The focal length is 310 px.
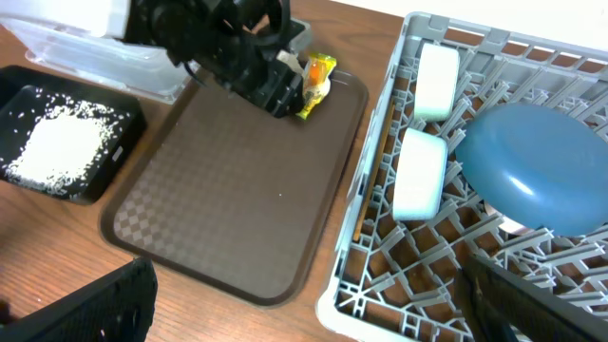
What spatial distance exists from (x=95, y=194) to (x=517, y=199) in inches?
21.61

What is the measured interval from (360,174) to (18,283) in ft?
1.511

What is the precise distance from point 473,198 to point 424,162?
0.504 feet

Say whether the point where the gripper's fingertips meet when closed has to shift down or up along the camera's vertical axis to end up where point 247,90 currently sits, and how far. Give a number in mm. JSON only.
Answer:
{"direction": "up", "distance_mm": 135}

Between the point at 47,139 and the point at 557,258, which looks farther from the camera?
the point at 47,139

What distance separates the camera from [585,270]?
1.300ft

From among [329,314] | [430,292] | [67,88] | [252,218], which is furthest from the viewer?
[67,88]

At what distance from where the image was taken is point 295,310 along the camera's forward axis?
38.2 cm

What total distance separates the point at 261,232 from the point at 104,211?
0.739ft

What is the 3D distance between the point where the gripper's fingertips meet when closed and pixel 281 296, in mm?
321

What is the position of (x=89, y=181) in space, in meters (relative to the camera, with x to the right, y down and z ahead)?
(-0.292, 0.017, 0.422)

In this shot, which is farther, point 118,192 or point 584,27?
point 584,27

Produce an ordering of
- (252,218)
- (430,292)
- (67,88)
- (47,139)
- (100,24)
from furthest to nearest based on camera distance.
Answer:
1. (67,88)
2. (47,139)
3. (252,218)
4. (430,292)
5. (100,24)

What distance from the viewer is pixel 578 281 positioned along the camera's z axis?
0.393 meters

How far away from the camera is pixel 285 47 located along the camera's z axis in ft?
1.310

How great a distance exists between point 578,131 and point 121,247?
0.616 metres

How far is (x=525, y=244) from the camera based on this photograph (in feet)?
1.224

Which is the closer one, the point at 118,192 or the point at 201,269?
the point at 201,269

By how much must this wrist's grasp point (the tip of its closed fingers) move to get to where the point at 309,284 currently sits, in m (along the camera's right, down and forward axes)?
(0.010, 0.113, 0.301)

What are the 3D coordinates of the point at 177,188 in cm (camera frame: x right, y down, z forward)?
(-18.4, 2.8, 45.6)

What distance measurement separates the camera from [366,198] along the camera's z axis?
0.387 metres

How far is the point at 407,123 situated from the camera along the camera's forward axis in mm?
499

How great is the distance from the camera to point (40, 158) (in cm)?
47.5

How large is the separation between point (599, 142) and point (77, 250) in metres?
0.693

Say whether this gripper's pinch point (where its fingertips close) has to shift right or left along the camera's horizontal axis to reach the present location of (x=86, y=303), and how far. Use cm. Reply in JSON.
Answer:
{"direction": "left", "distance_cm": 4.6}

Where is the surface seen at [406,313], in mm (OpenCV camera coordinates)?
(127, 174, 372)

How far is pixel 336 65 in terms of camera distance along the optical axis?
22.53 inches
